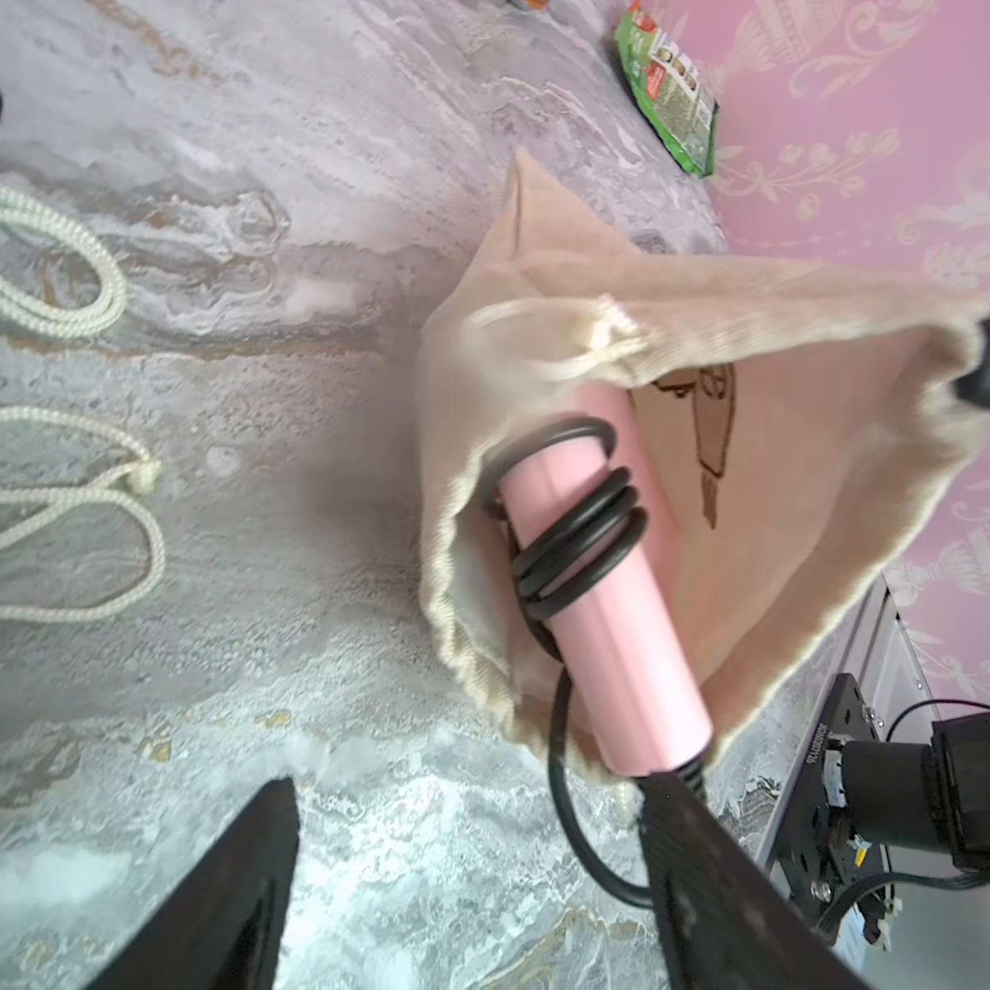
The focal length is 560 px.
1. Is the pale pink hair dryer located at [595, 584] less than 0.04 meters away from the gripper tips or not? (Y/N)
N
